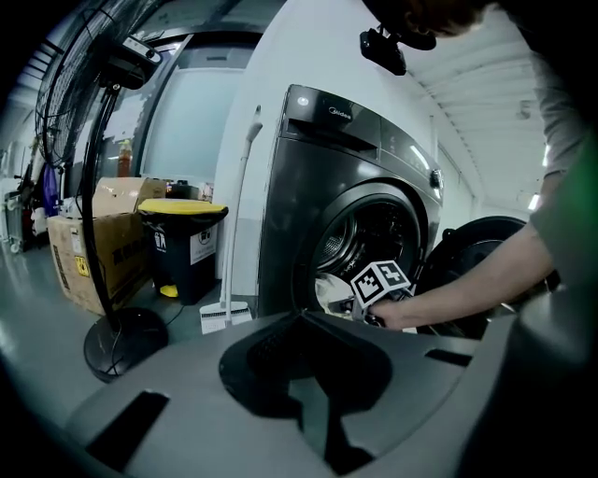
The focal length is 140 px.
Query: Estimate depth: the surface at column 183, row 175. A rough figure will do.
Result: about 99 centimetres
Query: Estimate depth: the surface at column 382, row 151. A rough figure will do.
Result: about 24 centimetres
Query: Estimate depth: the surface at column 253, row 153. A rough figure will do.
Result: about 81 centimetres
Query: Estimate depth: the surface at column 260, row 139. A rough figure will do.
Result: about 80 centimetres
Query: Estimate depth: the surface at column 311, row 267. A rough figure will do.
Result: about 29 centimetres
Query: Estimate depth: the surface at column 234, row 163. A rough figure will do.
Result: about 80 centimetres
